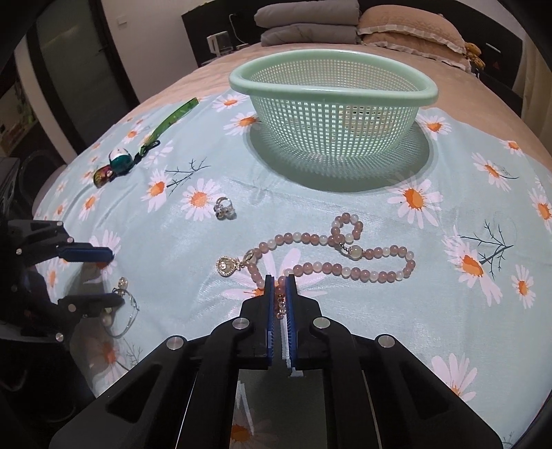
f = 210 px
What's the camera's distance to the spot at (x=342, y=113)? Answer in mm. It's about 121 mm away.
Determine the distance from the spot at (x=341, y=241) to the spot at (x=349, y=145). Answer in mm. roughly 79 mm
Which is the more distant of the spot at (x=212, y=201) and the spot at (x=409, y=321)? That would be the spot at (x=212, y=201).
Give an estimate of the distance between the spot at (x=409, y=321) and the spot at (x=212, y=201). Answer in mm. Looks like 170 mm.
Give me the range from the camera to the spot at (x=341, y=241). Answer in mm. I'd estimate 136 mm.
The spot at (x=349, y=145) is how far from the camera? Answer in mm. Roughly 154 mm.
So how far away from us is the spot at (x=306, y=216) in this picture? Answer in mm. 152 mm.
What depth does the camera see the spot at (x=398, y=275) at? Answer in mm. Depth: 115 mm.
